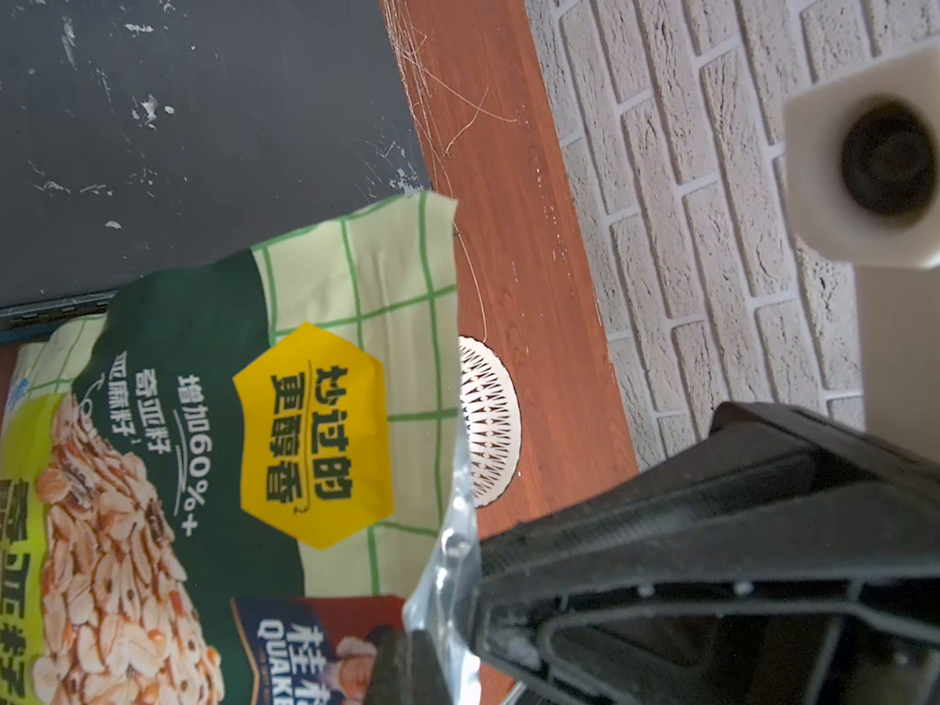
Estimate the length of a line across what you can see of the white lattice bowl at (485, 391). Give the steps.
True size ≈ 10.8 cm
Edges: (480, 341), (502, 491)
Size in the image = √((502 − 480)² + (491 − 341)²) = 152 px
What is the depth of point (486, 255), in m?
0.479
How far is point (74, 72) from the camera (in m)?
0.217
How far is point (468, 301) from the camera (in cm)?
44.8
